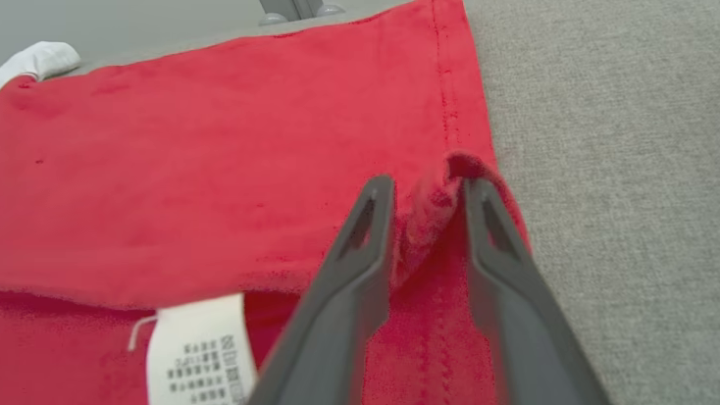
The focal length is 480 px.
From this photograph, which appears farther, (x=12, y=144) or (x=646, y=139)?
(x=12, y=144)

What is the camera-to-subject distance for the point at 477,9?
256mm

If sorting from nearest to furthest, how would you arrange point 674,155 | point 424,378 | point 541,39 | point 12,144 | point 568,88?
point 424,378, point 674,155, point 568,88, point 541,39, point 12,144

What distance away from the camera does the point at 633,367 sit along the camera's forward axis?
116mm

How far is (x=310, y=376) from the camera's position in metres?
0.066

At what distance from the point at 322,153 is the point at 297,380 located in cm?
13.0

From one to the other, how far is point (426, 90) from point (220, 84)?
4.34 inches

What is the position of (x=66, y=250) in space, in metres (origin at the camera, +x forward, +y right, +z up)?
(0.190, -0.108, -0.017)

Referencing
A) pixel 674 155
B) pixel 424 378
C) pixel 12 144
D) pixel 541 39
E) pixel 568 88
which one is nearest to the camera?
pixel 424 378

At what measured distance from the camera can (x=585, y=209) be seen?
0.147m

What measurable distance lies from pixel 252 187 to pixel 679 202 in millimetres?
145

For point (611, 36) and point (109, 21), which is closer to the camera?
point (611, 36)

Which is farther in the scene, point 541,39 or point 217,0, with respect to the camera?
point 217,0

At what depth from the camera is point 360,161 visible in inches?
7.05

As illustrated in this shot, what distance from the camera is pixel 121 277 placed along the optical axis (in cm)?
15.8

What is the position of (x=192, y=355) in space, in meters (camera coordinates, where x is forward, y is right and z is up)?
(0.112, -0.036, -0.033)

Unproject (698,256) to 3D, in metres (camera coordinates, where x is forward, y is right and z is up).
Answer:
(0.127, 0.094, -0.016)

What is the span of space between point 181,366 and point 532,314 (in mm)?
78

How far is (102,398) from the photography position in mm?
143

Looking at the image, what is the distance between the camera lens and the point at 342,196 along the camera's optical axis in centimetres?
16.8

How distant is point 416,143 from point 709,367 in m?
0.110

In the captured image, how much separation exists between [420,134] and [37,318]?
0.142m

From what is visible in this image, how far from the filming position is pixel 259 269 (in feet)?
0.457
